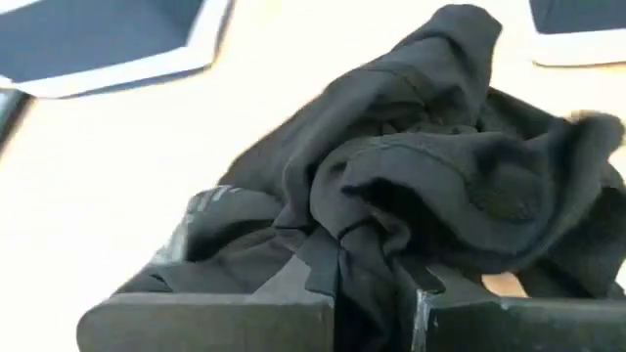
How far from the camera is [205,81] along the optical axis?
26.9cm

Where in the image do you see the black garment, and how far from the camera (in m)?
(364, 247), 0.079 m

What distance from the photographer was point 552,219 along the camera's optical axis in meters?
0.098

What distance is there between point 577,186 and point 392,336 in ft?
0.259

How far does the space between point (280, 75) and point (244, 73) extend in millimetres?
34

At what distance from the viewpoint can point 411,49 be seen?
11.4 cm

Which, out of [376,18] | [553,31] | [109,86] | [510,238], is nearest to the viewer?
[510,238]

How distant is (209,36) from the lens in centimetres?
27.6

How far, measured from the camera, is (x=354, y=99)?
0.334ft

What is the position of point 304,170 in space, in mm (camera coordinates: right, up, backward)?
(-3, 3, -98)

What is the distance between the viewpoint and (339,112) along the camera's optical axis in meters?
0.101

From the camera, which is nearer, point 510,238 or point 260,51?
point 510,238

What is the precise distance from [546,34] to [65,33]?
0.324m

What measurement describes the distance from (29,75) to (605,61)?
1.475 ft

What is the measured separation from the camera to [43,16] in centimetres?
22.6

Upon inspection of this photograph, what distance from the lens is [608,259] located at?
0.112 m

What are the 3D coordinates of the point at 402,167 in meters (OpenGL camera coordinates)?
(0.024, 0.003, -0.087)

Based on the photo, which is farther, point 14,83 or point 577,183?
point 14,83
